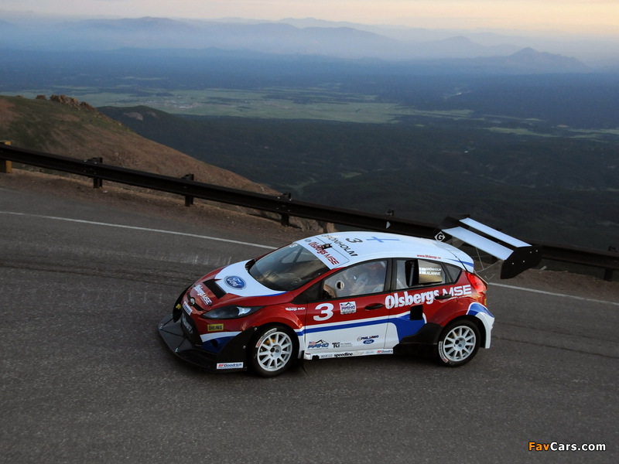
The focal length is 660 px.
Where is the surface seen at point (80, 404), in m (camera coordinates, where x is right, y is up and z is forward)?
(-2.20, -1.66, 6.36)

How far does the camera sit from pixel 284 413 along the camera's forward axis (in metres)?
6.58

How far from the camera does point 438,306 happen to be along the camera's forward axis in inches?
312

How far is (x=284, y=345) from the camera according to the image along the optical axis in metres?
7.30

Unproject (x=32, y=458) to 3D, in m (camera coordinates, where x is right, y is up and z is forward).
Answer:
(-2.28, -1.87, 5.47)

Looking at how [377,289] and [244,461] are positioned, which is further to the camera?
[377,289]

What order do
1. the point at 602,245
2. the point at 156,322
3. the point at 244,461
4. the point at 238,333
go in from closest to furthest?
the point at 244,461
the point at 238,333
the point at 156,322
the point at 602,245

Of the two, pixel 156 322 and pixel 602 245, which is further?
pixel 602 245

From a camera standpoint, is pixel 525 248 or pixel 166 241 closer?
pixel 525 248

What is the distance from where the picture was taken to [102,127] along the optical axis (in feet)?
112

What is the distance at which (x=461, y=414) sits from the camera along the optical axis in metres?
7.02

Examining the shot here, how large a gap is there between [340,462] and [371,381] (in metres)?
1.74

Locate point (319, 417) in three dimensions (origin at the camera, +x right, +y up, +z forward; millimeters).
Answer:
(104, -1844, 6605)

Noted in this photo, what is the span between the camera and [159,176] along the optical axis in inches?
599

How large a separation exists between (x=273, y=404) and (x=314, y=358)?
3.03 feet

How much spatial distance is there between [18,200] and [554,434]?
11.7 meters

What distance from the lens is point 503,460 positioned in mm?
6230

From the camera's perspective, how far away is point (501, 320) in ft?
33.0

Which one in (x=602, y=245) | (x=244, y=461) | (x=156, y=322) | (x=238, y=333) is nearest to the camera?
(x=244, y=461)

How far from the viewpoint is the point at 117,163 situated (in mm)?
28531

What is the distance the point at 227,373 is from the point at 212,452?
1347 millimetres

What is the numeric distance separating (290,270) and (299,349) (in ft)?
3.24

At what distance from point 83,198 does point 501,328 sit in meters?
9.88
